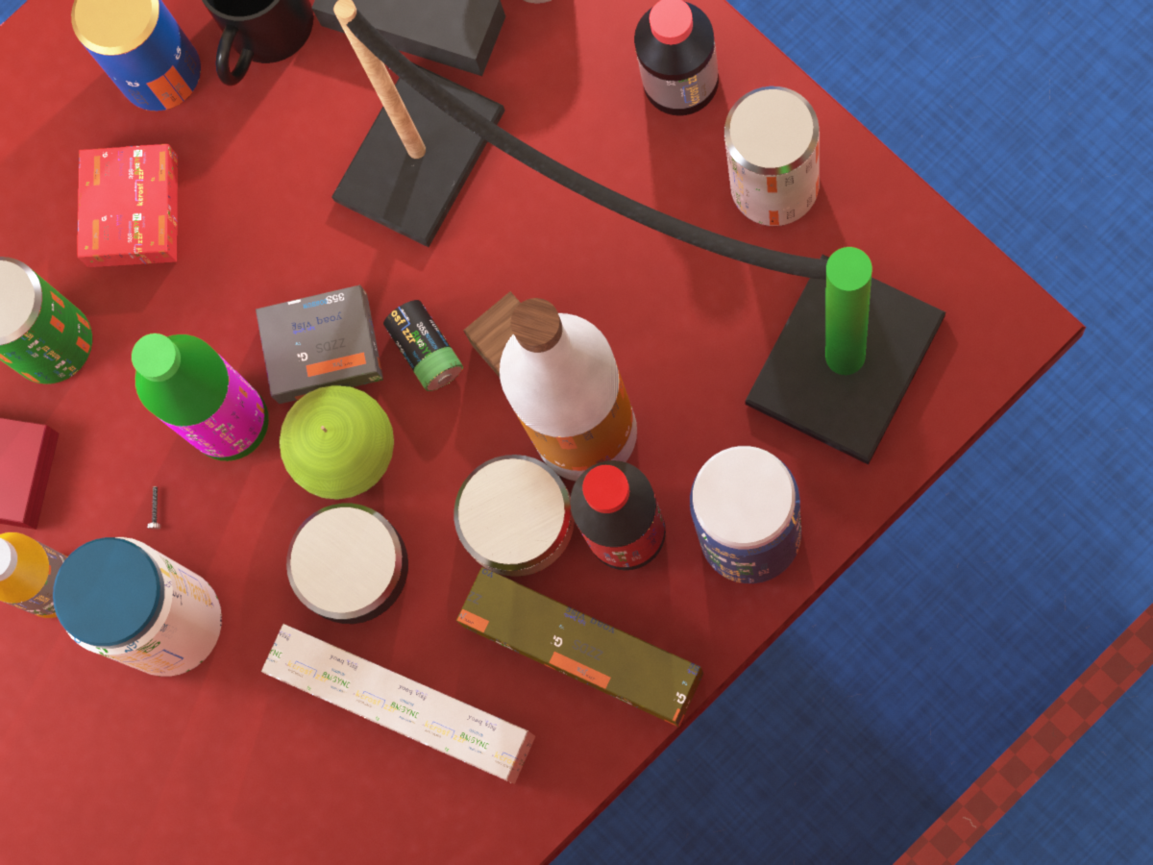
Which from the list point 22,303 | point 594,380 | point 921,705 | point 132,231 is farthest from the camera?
point 921,705

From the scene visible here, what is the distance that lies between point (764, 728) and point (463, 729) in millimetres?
797

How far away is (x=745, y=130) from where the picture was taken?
61.05 inches

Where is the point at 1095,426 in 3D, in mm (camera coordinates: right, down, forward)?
(546, -7, 2333)

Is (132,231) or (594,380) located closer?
(594,380)

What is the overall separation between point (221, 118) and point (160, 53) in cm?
9.2

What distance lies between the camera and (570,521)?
62.95 inches

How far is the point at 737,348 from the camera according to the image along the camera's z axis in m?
1.64

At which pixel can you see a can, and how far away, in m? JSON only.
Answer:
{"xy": [139, 50], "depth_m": 1.626}

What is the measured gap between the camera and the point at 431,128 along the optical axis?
1.69 m

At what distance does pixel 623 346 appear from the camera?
65.05 inches

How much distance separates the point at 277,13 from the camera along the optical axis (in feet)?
5.46

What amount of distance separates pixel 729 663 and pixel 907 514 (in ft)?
2.57

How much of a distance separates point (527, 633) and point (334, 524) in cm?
16.4

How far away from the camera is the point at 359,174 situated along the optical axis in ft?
5.54

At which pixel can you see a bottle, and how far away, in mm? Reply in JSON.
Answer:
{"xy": [566, 389], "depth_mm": 1424}

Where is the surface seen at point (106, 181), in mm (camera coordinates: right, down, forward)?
(-359, -192, 1696)

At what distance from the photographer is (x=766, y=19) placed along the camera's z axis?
8.115 feet

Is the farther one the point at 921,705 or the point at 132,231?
the point at 921,705
